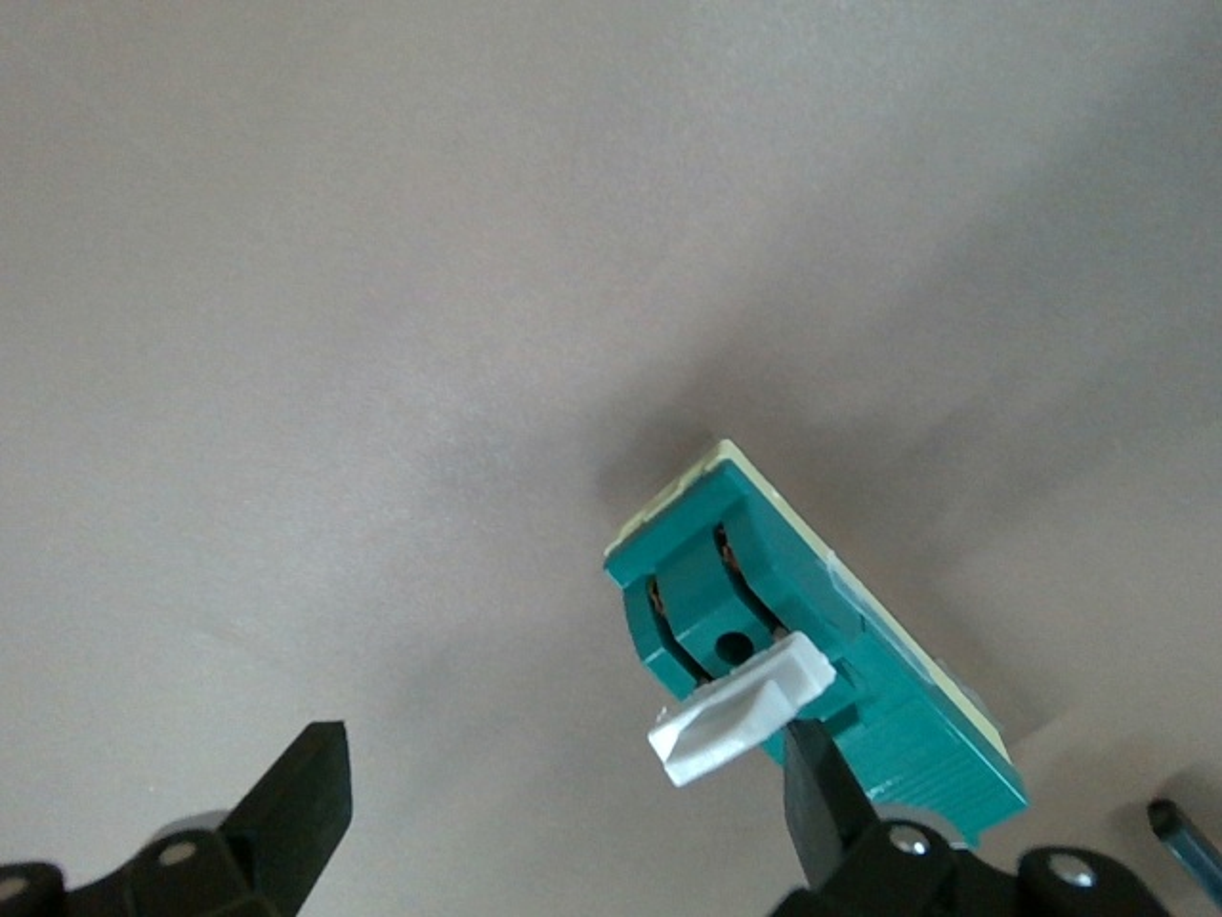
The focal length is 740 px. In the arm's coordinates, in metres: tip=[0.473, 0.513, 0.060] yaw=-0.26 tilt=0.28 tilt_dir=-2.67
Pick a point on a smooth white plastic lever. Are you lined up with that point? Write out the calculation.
Smooth white plastic lever: at (739, 707)
Going straight down, the gripper lands at: (620, 601)
Error right in the image ≈ 0.038 m
Error up in the image ≈ 0.010 m (measured in the arm's xy plane; from this camera angle, the point appears below the landing spot)
Image right, in the arm's axes = (cos(yaw), sin(yaw)) = (cos(-0.26), sin(-0.26)) = (0.966, -0.257)
Image up, in the arm's axes = (-sin(yaw), cos(yaw)) = (0.257, 0.966)
Move = error right × image right + error up × image up = 0.038 × (0.966, -0.257) + 0.010 × (0.257, 0.966) = (0.039, 0.000) m
Goal = tip + move = (0.473, 0.513) + (0.039, 0.000) = (0.512, 0.513) m
Length of the move = √(0.039² + 0.000²) = 0.039 m
Lined up (within 0.02 m)? 0.039 ≥ 0.02, so no
